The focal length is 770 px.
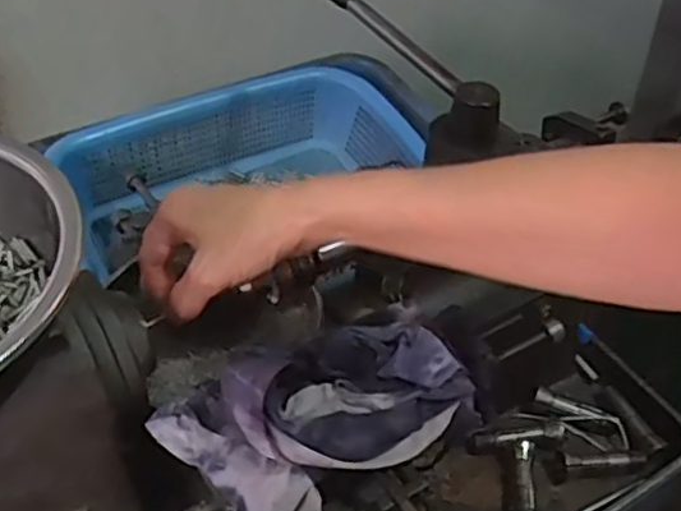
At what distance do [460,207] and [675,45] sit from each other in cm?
103.2

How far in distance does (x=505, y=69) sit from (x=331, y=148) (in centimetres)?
53.9

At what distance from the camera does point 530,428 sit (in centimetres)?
65.1

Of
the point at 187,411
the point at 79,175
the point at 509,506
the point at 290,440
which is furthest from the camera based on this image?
the point at 79,175

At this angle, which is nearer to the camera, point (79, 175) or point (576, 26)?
point (79, 175)

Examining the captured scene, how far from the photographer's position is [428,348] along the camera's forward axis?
400 millimetres

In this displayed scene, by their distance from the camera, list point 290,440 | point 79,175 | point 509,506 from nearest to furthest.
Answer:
point 290,440 → point 509,506 → point 79,175

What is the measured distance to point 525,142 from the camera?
0.54m

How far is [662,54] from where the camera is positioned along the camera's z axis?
1.25 meters

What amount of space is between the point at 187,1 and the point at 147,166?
0.18m

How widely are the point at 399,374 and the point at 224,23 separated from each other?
56.3 centimetres

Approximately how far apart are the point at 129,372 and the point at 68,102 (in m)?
0.51

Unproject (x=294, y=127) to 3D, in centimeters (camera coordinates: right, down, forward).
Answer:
(-4.8, -13.5, 81.8)

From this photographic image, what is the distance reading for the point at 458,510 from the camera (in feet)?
2.01

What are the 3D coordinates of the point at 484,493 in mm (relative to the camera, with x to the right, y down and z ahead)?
(119, 197, 622)

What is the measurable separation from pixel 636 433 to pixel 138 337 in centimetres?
44.5

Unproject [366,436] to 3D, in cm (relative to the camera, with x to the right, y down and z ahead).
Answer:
(1.3, 9.1, 38.3)

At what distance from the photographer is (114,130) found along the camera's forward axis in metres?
0.70

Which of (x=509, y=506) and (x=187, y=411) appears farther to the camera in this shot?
(x=509, y=506)

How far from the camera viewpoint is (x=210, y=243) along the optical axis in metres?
0.41

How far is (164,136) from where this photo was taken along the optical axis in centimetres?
75.6

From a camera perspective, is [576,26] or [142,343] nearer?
[142,343]

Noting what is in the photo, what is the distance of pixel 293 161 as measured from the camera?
826 mm
